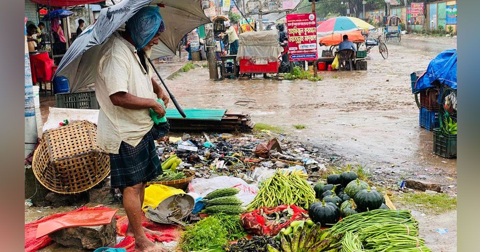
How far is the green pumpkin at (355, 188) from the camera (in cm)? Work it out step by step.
Edge pixels: (346, 194), (365, 181)
Real span ≈ 23.0 cm
Span in pixels = √((365 - 346)² + (194 - 181)²) = 23 px
Focal length ≈ 440 px
Distance = focal length × real span / span in pixels = 440 × 23.0 / 23 = 440.0 cm
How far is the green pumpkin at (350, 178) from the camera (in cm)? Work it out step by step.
Edge pixels: (341, 184), (356, 173)
Real span ≈ 21.1 cm
Span in pixels = √((356 - 341)² + (184 - 173)²) = 19 px
Distance = focal length × real span / span in pixels = 440 × 21.1 / 19 = 488.6 cm
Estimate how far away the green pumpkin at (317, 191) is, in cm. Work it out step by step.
Edge pixels: (322, 182), (316, 198)
Real span ≈ 18.7 cm
Span in pixels = √((322 - 316)² + (198 - 182)²) = 17 px
Distance = focal length × real span / span in pixels = 440 × 18.7 / 17 = 484.0 cm
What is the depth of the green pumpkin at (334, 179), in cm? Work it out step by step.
Edge pixels: (326, 179), (341, 179)
Real span ≈ 16.4 cm
Span in pixels = 341 - 326 = 15 px
Distance = focal length × real span / span in pixels = 440 × 16.4 / 15 = 481.1 cm
